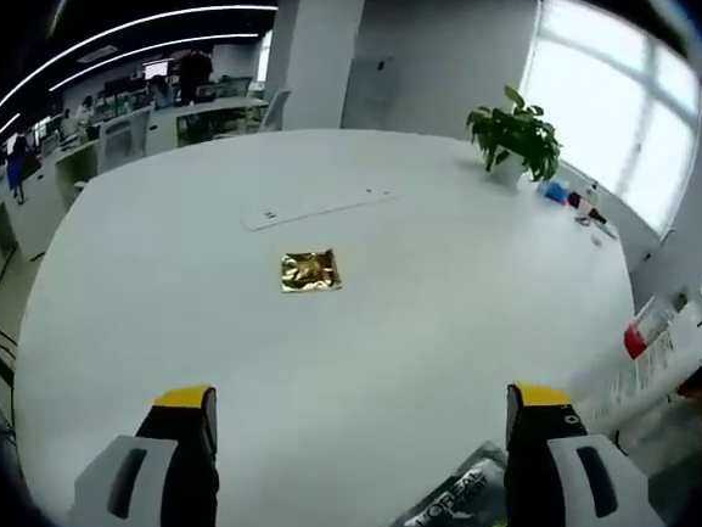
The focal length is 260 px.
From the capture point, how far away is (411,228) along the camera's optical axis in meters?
0.402

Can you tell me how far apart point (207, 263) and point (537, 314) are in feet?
1.437

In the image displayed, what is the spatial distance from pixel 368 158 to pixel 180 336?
62.1 cm

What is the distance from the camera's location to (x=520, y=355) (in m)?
0.230

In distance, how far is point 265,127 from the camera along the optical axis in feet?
4.986

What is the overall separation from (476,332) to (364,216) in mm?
247

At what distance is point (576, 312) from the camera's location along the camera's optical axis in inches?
11.79

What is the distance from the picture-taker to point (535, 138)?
0.608 metres

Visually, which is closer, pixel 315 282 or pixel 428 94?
pixel 315 282

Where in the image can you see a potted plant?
[515, 136]

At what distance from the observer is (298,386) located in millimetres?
188

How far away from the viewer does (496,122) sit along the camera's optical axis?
69.6 centimetres

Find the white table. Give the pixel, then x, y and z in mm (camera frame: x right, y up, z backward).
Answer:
[369,332], at (17, -66, -239)

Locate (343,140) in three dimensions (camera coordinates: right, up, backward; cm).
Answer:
(-2.8, 41.4, -80.0)

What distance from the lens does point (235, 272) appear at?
27.6 cm

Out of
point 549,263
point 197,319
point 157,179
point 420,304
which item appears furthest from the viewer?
point 157,179

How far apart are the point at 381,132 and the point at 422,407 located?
111.5 centimetres

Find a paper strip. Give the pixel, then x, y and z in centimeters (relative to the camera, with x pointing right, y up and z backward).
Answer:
[320, 208], at (-4.9, 8.8, -40.8)

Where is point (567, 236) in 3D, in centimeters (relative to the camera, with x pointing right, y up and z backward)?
(62.2, 8.5, -54.7)

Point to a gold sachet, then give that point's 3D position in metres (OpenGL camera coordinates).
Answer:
(312, 272), at (-0.045, -0.010, -0.293)
